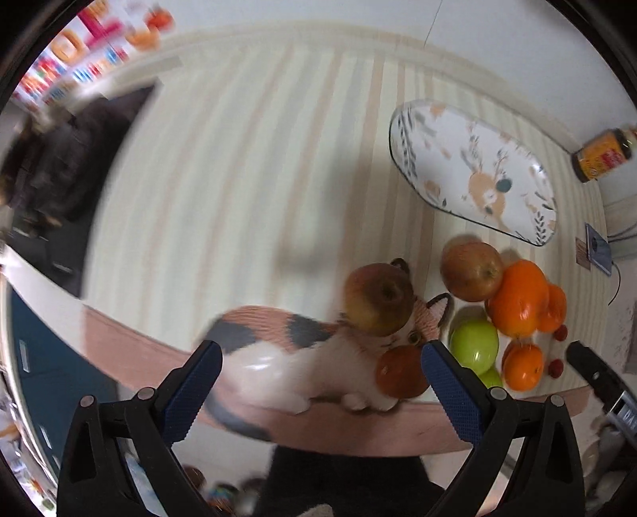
Given the surface at (316,414) and the brown apple at (378,298), the farther one from the lens is the surface at (316,414).
The scene depth at the reddish fruit at (400,377) is 7.4 inches.
The segment joining the reddish fruit at (400,377) and the brown apple at (378,298) has a length of 2.9 inches.
Looking through the camera, the surface at (218,86) is about 10.5 inches away.
The scene depth at the surface at (433,248) is 9.4 inches.
Seen from the camera, the surface at (383,134) lies at a depth of 10.0 inches.
Relative to the camera, the surface at (353,366) sits at a depth of 9.0 inches.
Of the surface at (291,372) and the surface at (479,435), the one sitting further away is the surface at (291,372).
